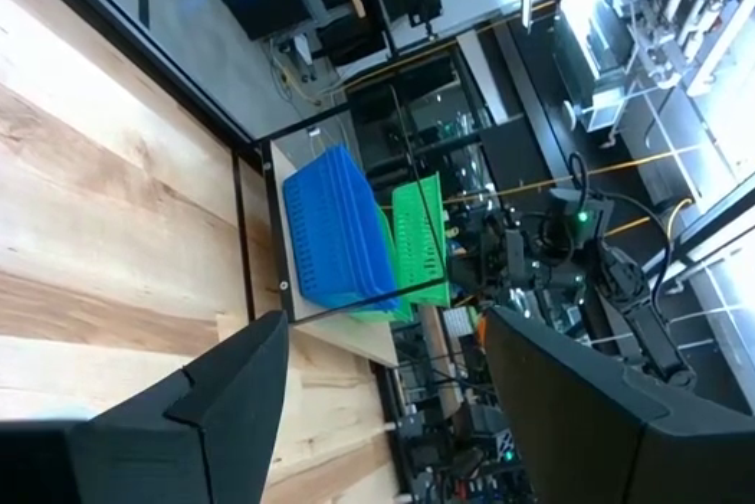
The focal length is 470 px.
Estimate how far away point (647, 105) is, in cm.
403.8
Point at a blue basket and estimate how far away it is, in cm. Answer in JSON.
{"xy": [344, 268], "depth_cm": 41.5}
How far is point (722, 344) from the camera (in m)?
3.68
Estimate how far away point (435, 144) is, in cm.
449.0
